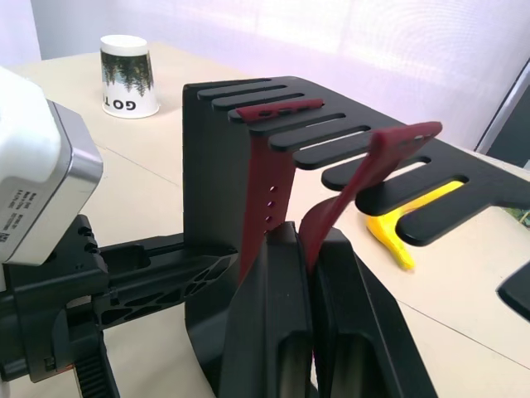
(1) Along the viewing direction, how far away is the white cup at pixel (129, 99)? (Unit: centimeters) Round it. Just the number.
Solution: 44
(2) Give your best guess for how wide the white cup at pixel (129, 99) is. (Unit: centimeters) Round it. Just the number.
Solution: 6
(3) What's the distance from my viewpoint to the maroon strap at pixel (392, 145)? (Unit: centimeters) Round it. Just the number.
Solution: 6
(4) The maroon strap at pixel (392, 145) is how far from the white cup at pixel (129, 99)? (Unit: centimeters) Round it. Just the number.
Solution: 45
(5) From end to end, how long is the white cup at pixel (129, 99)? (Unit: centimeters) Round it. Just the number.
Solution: 11
